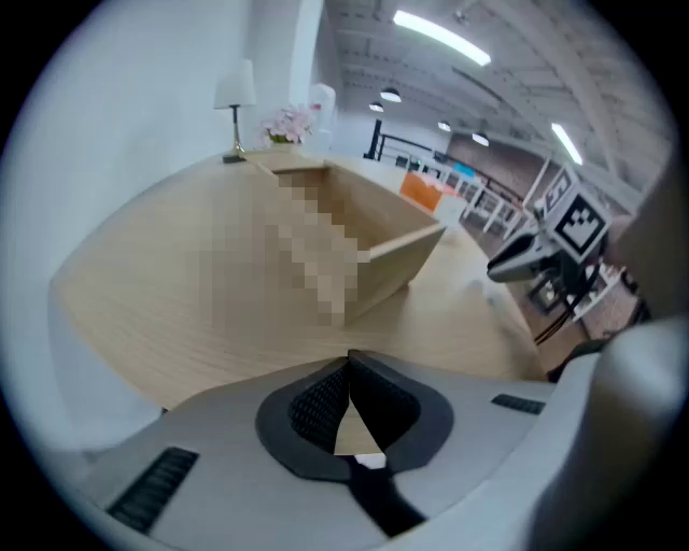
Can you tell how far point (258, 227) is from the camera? Approximately 216 mm
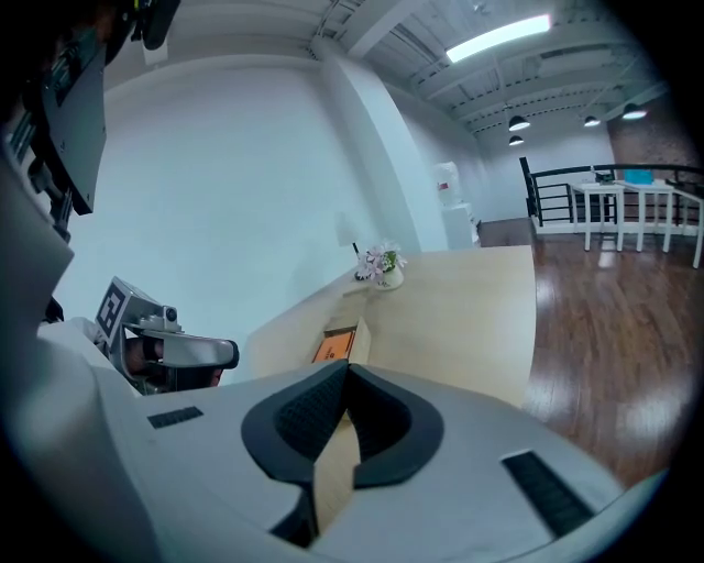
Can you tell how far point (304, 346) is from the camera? Approximately 544 mm
